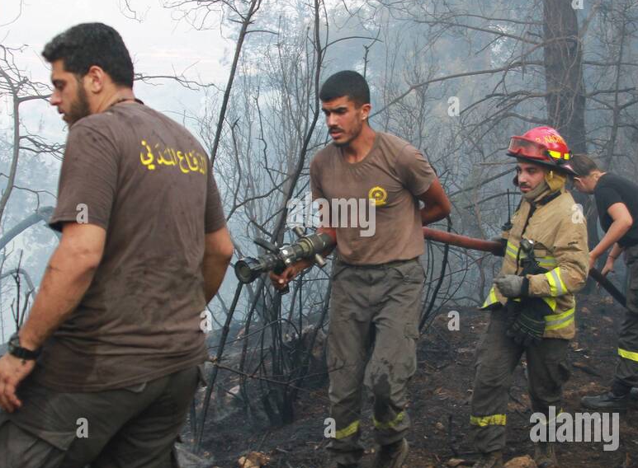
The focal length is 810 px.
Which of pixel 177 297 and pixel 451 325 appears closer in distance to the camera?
pixel 177 297

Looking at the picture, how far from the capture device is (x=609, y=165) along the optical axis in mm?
9815

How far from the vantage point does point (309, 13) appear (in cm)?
1821

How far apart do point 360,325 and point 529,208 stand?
1243 mm

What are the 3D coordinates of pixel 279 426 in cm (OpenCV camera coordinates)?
(-30, 148, 616)

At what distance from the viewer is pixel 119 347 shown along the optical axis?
8.37ft

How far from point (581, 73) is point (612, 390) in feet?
17.8

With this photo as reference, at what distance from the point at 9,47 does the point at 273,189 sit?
4.80 metres

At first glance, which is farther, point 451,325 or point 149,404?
point 451,325

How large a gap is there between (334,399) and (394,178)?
3.85 ft

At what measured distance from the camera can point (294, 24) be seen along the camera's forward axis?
24357 mm

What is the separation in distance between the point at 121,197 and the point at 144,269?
25 centimetres

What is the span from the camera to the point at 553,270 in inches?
171

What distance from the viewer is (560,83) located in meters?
10.2

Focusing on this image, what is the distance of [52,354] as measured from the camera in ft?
8.26

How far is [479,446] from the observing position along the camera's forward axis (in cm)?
459

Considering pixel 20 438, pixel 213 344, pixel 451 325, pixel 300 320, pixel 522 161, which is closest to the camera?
pixel 20 438

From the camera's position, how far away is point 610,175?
5.93 metres

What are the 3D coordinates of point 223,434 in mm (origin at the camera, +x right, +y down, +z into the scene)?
(-739, 1553, 6215)

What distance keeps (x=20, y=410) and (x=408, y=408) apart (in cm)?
416

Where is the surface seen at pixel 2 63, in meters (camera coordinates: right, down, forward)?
(-3.53, -1.90, 9.10)

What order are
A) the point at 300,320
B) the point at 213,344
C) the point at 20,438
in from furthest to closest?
1. the point at 213,344
2. the point at 300,320
3. the point at 20,438

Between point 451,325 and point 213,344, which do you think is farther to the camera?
point 213,344
